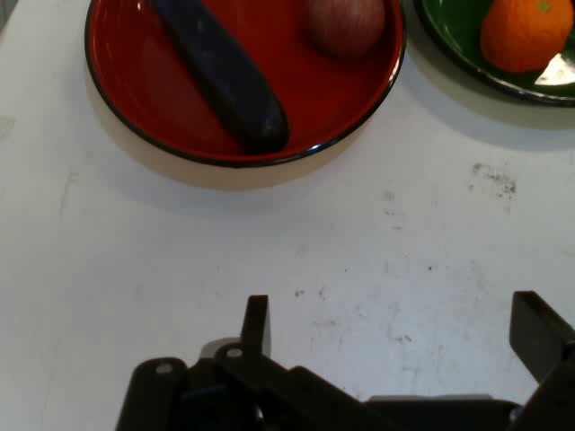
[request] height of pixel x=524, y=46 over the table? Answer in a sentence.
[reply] Measured up from the table, pixel x=524, y=46 is at 3.6cm.
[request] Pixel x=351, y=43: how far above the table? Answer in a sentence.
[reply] Measured up from the table, pixel x=351, y=43 is at 3.5cm.
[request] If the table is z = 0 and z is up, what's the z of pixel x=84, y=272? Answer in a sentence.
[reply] Measured up from the table, pixel x=84, y=272 is at 0.0cm.
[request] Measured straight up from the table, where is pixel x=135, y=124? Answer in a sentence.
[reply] Pixel x=135, y=124 is 3.5cm above the table.
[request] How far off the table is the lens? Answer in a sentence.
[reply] The lens's height over the table is 37.4cm.
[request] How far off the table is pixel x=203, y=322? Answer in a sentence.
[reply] Measured up from the table, pixel x=203, y=322 is at 0.0cm.
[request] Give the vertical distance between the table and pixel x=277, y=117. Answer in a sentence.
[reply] Measured up from the table, pixel x=277, y=117 is at 3.6cm.
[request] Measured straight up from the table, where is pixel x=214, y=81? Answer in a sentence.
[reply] Pixel x=214, y=81 is 3.5cm above the table.
